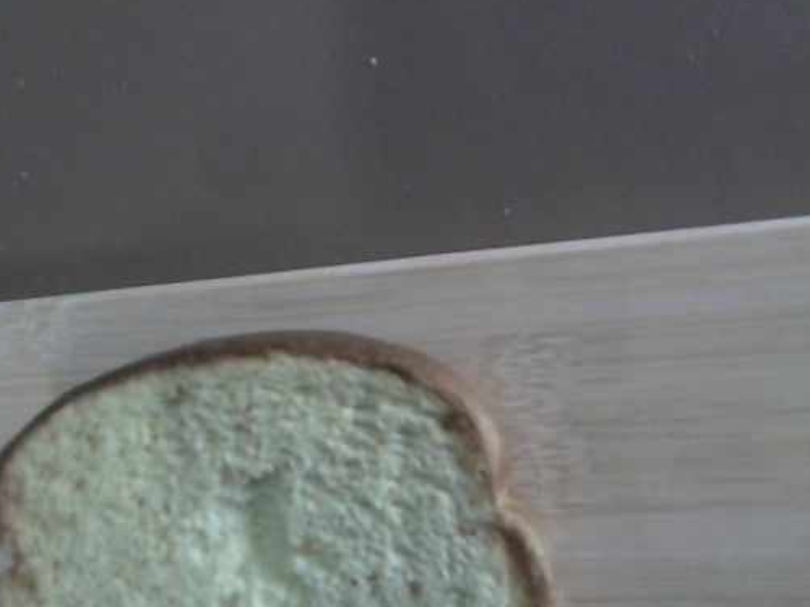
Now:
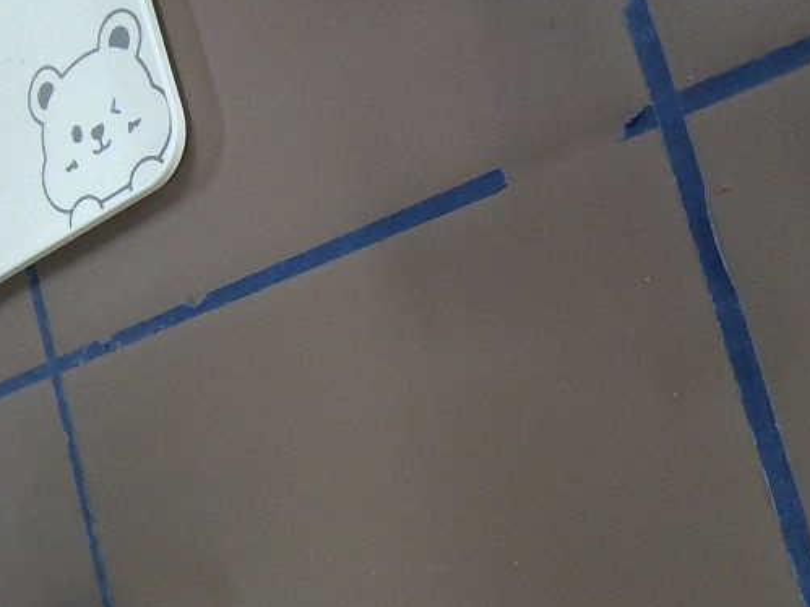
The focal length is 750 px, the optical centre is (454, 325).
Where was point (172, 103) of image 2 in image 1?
out of view
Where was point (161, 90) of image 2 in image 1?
out of view
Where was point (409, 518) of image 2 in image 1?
out of view
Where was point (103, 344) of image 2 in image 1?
out of view
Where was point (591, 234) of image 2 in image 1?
out of view
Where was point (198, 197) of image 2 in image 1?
out of view
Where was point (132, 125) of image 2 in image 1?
out of view
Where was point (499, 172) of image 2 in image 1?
out of view
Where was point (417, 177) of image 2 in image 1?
out of view
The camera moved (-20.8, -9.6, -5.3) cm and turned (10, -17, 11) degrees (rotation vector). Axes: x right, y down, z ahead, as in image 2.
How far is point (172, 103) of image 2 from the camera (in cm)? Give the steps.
Same point in image 1: out of view, so can't triangulate
Depth ≈ 40.8 cm
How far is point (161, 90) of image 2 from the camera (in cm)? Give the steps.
Same point in image 1: out of view, so can't triangulate
Depth ≈ 41.6 cm
